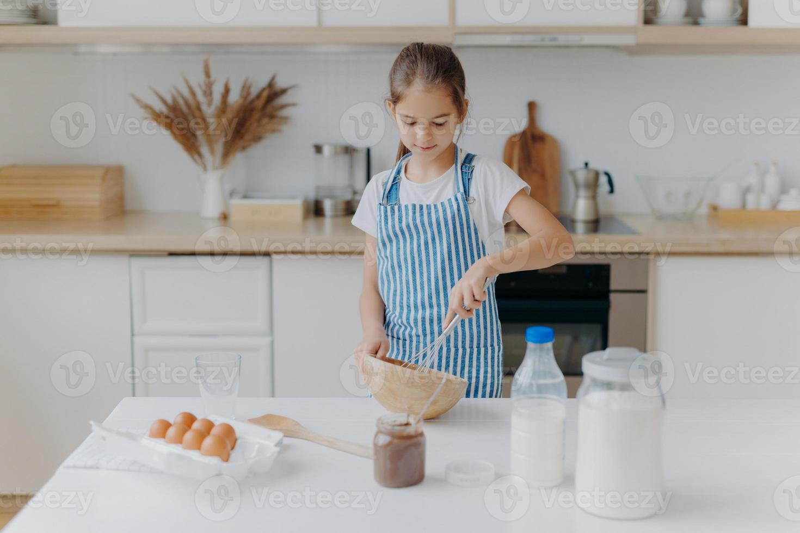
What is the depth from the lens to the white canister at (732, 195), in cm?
286.1
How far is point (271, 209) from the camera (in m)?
2.717
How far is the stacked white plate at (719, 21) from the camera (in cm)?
262.7
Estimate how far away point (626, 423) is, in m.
0.983
